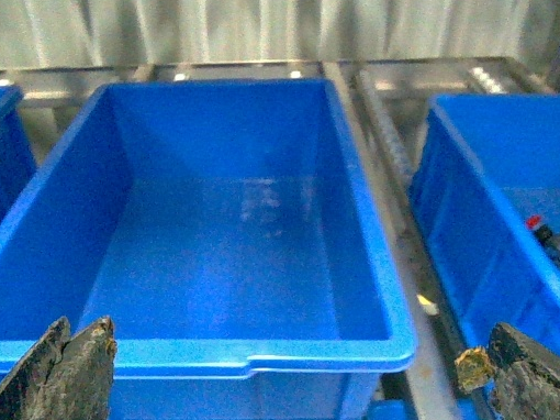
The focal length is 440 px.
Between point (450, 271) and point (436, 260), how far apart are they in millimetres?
28

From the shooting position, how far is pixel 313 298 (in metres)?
0.553

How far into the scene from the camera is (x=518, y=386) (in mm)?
88

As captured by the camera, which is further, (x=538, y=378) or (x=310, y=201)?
(x=310, y=201)

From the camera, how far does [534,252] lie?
14.93 inches

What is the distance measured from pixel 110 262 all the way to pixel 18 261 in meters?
0.209

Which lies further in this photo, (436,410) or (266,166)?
(266,166)

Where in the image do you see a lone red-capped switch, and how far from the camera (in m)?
[539,227], 0.611 m

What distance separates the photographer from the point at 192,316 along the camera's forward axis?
1.727 feet

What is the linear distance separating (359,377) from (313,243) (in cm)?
31.8

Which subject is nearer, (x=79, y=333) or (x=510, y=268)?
(x=79, y=333)

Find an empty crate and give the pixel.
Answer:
[167, 351]

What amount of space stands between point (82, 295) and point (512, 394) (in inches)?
20.83

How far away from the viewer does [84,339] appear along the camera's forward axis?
0.086 meters

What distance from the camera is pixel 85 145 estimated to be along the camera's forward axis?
58.3 cm

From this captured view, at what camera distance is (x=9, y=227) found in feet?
1.295

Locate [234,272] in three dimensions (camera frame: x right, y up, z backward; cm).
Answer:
(-6.2, -8.4, -58.9)

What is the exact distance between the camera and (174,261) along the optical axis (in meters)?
0.605

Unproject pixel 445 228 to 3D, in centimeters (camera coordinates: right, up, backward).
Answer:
(21.1, -2.3, -56.4)
